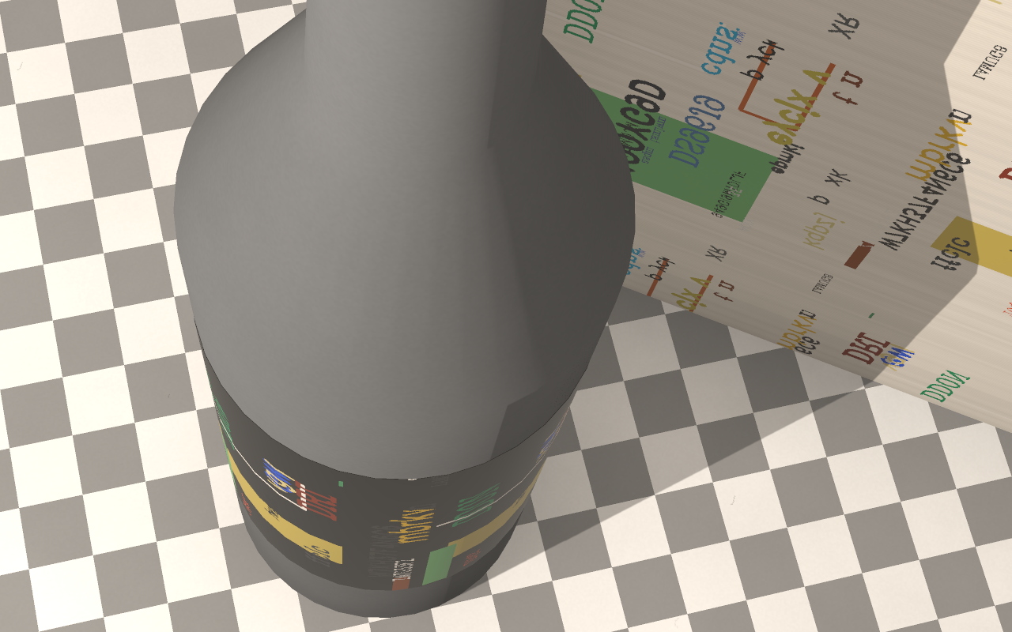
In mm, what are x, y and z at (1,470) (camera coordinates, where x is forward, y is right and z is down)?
(455, -131, 40)

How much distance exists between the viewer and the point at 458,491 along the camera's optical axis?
328 mm

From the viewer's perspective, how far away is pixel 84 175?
484mm

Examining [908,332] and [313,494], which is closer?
[313,494]

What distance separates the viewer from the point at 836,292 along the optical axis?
441 mm

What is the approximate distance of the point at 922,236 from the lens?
1.304 ft

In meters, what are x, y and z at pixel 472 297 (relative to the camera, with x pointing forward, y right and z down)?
(0.257, -0.005, -0.003)

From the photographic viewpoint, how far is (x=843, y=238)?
41.2 centimetres

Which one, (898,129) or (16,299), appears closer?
(898,129)

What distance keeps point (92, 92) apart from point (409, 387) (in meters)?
0.255

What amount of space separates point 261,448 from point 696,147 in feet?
0.427

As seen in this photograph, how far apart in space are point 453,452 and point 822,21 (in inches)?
4.38

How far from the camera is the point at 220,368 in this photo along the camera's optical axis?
0.986 feet

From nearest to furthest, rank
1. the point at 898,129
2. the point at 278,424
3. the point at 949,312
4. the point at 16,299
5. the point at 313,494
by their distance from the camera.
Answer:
the point at 278,424
the point at 313,494
the point at 898,129
the point at 949,312
the point at 16,299

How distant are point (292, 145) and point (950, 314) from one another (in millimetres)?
232

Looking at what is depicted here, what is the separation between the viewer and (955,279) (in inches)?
16.17

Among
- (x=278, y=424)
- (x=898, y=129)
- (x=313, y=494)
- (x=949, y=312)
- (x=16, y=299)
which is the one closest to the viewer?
(x=278, y=424)

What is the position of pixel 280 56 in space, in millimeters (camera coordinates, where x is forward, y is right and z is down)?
(250, -32, -37)

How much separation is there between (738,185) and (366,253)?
0.176 metres

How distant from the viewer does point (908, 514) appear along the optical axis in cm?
47.3

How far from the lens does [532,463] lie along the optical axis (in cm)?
34.8

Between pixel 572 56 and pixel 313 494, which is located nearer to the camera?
pixel 313 494

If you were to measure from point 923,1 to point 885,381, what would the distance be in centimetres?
18.4
